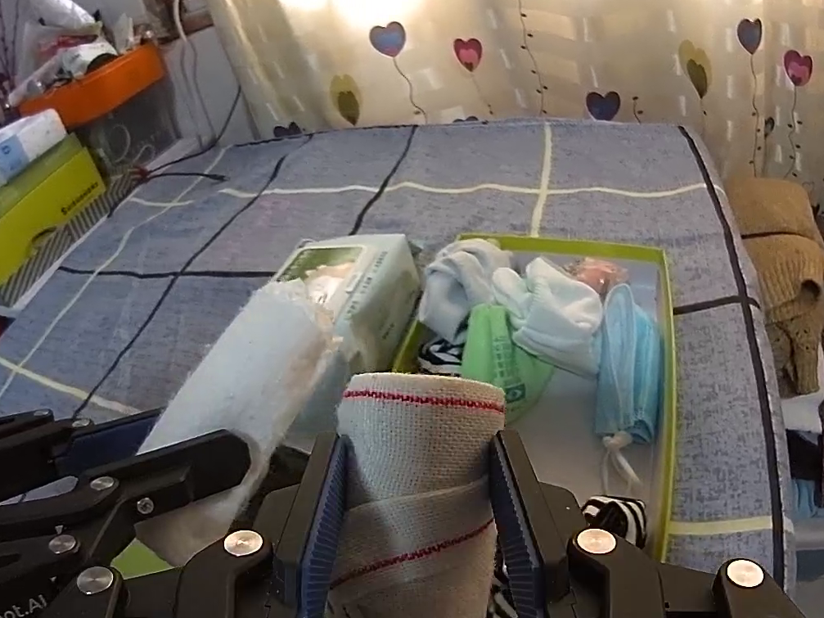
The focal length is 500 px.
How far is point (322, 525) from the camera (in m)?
0.088
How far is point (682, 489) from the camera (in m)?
0.224
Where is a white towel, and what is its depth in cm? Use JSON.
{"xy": [553, 311], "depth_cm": 25.2}
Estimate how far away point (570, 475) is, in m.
0.244
